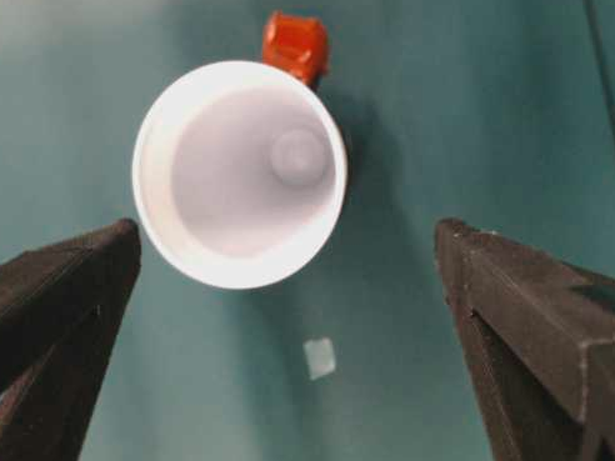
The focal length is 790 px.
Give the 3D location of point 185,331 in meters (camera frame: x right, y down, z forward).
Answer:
(-0.057, 0.047, 0.365)

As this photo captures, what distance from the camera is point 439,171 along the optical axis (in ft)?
1.171

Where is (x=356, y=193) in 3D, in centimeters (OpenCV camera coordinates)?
(2.3, -1.7, 36.0)

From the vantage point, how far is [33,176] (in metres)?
0.369

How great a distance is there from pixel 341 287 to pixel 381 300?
0.019 meters

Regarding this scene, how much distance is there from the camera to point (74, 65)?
0.367 m

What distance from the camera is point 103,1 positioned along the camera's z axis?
1.200ft

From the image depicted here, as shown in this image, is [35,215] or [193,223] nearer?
[193,223]

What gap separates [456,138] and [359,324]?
0.096 m

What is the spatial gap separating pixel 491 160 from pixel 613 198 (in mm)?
57

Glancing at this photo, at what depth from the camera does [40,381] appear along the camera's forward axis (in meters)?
0.096

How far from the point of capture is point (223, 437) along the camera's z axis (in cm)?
36.5

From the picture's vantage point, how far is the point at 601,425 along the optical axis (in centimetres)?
6.4

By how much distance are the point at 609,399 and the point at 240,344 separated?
0.310 m

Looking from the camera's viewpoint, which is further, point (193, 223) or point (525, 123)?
point (525, 123)

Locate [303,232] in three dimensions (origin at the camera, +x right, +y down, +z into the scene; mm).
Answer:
(-2, 1, 308)

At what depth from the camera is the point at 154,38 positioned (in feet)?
1.196

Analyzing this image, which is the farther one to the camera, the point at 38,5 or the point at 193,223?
the point at 38,5

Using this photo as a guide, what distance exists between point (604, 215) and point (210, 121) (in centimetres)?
18.2

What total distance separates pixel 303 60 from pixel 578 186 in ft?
0.475

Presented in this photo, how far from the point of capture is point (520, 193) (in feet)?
1.163
